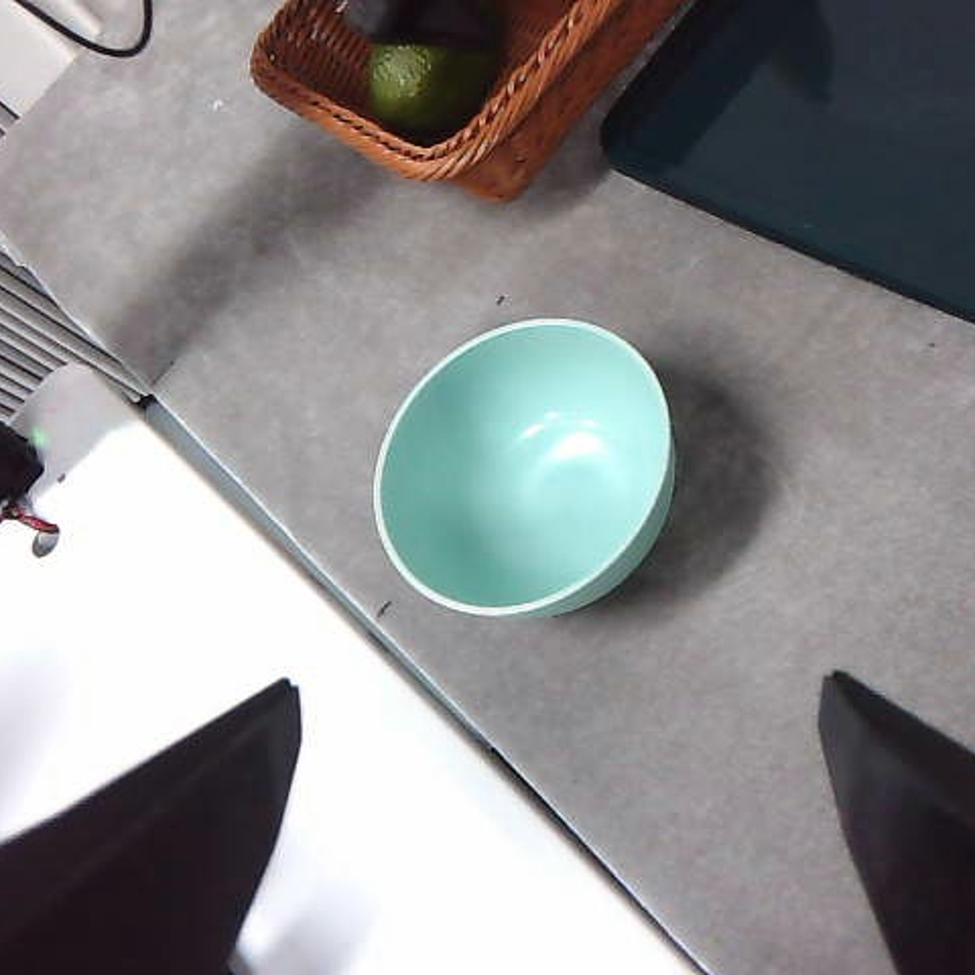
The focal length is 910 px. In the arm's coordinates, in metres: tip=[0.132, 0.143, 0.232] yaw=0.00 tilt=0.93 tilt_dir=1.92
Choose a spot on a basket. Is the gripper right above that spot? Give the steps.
Basket: at (506, 126)
Spot straight below the gripper: (832, 858)
Gap right in the image ≈ -0.088 m
Gap up in the image ≈ 0.293 m
Image right, in the arm's axes = (cos(yaw), sin(yaw)) = (cos(0.00), sin(0.00)) = (1.000, 0.000)
Image up, in the arm's axes = (-sin(yaw), cos(yaw)) = (0.000, 1.000)
Move = gap right × image right + gap up × image up = -0.088 × (1.000, 0.000) + 0.293 × (0.000, 1.000) = (-0.088, 0.293) m
Target = tip + move = (0.132, 0.143) + (-0.088, 0.293) = (0.044, 0.436) m
Distance to move = √((-0.088)² + 0.293²) = 0.306 m
Lined up (within 0.02 m)? 0.306 ≥ 0.02, so no
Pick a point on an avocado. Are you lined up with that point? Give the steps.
Avocado: at (419, 84)
Spot straight below the gripper: (832, 858)
Gap right in the image ≈ -0.144 m
Gap up in the image ≈ 0.357 m
Image right, in the arm's axes = (cos(yaw), sin(yaw)) = (cos(0.00), sin(0.00)) = (1.000, 0.000)
Image up, in the arm's axes = (-sin(yaw), cos(yaw)) = (0.000, 1.000)
Move = gap right × image right + gap up × image up = -0.144 × (1.000, 0.000) + 0.357 × (0.000, 1.000) = (-0.144, 0.357) m
Target = tip + move = (0.132, 0.143) + (-0.144, 0.357) = (-0.012, 0.500) m
Distance to move = √((-0.144)² + 0.357²) = 0.385 m
Lined up (within 0.02 m)? 0.385 ≥ 0.02, so no
